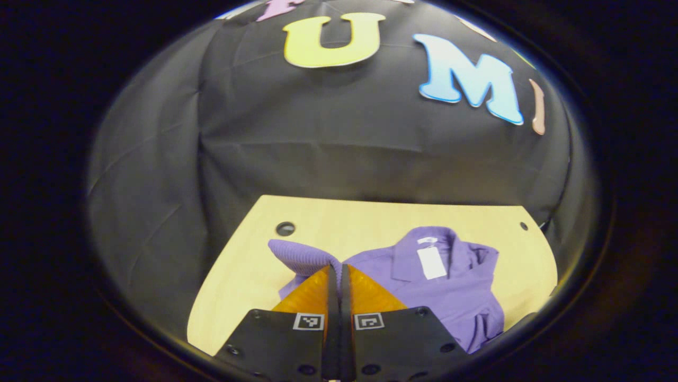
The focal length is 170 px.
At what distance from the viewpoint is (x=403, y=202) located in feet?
1.865

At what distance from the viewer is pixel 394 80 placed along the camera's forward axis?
1.190ft

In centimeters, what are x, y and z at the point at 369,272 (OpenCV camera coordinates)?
(6.5, 18.1, 31.8)

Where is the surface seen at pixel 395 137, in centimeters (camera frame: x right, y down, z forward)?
(16.8, -19.7, 45.3)

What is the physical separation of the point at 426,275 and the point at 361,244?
180 mm

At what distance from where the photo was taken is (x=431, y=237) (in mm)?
383

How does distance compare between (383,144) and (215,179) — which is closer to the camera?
(383,144)

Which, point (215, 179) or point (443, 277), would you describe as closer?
point (443, 277)

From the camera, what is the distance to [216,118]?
507mm

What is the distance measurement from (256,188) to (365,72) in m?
0.634

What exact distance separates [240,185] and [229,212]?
0.230 meters

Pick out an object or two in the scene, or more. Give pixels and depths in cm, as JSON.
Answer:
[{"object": "purple shirt", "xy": [450, 291], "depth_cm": 23.8}, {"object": "light wooden table", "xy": [254, 275], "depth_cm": 31.3}]

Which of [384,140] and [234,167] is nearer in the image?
[384,140]

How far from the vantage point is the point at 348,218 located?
487 mm

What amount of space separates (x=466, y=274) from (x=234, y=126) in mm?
909

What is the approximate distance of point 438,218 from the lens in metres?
0.465

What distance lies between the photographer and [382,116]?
1.414 feet

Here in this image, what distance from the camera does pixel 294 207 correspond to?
0.536 meters
